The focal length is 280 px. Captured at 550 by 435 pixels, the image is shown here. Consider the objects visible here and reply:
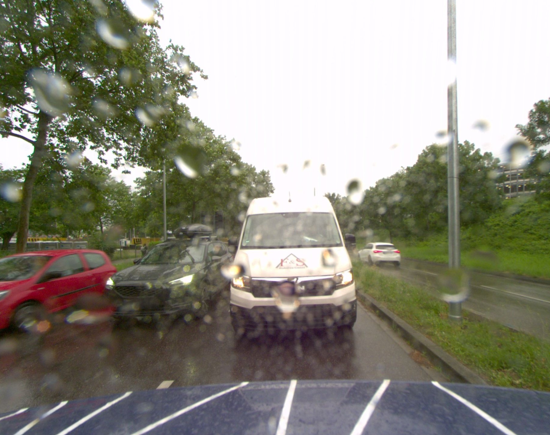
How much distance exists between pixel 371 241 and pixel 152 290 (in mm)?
56026

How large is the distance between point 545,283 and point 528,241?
12821mm

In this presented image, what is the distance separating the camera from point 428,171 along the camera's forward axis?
2264 cm

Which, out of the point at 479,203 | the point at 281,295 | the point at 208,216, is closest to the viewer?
the point at 281,295

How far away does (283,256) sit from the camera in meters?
4.47

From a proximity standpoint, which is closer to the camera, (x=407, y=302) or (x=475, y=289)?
(x=407, y=302)

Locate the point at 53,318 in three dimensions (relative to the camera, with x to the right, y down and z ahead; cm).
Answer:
(-450, 208, 580)

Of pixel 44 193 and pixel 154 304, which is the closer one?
pixel 154 304

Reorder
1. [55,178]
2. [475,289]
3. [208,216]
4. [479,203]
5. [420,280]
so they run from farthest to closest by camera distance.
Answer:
[208,216]
[479,203]
[55,178]
[420,280]
[475,289]

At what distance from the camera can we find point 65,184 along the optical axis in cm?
1437

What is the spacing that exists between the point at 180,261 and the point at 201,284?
79.3 inches

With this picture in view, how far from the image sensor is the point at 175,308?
5.00 metres

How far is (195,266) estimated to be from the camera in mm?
7094

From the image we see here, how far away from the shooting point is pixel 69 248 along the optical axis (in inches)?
1238

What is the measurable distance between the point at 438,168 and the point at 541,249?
8912mm

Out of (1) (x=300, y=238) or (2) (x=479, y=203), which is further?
(2) (x=479, y=203)

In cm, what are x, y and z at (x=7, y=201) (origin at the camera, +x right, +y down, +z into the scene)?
(-2143, -115, 2413)

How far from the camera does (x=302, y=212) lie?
5440 millimetres

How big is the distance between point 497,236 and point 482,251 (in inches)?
227

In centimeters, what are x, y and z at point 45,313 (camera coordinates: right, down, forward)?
(-450, 190, 563)

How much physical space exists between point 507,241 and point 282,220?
2638 centimetres

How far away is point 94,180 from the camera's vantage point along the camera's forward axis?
14218mm

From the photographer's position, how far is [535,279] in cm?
1017
